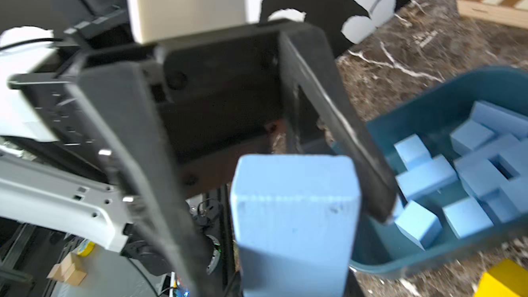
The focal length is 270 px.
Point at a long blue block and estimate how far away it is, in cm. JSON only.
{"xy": [295, 239], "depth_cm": 6.5}
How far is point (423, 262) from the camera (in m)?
0.232
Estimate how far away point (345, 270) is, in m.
0.071
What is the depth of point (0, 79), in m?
0.181
